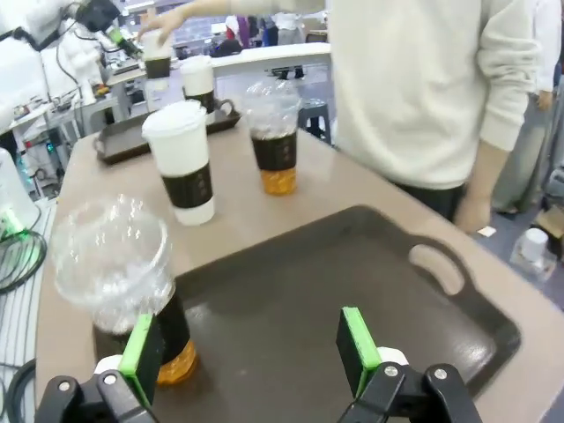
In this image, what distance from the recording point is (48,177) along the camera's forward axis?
2.519 m

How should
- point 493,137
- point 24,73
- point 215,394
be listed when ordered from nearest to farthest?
1. point 215,394
2. point 493,137
3. point 24,73

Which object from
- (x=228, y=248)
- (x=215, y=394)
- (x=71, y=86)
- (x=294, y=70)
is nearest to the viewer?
(x=215, y=394)

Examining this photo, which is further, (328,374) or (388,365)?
(328,374)

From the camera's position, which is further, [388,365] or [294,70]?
[294,70]

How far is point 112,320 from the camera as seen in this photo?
0.632 ft

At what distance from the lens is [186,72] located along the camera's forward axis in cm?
71.6

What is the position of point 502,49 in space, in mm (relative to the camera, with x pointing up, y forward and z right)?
(270, 368, 350)

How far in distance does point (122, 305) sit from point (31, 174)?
2.611 metres

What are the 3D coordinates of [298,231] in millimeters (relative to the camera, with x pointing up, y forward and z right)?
(-15, 404, 20)

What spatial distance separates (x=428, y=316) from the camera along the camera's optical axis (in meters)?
0.314

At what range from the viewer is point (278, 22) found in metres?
4.449

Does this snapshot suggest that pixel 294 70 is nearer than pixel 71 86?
No

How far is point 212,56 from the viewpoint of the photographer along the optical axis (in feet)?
6.805

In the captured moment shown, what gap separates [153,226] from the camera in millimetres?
202

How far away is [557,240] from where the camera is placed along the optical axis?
4.782ft

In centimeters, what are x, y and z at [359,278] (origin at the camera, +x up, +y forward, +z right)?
(-7.0, 36.7, 9.2)

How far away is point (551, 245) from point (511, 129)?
1668 mm

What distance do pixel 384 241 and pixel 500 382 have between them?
0.235m

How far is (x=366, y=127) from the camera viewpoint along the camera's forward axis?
616 millimetres

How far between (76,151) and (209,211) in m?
0.644

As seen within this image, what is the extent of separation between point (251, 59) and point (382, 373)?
2.168 m

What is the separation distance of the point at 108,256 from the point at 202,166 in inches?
10.48
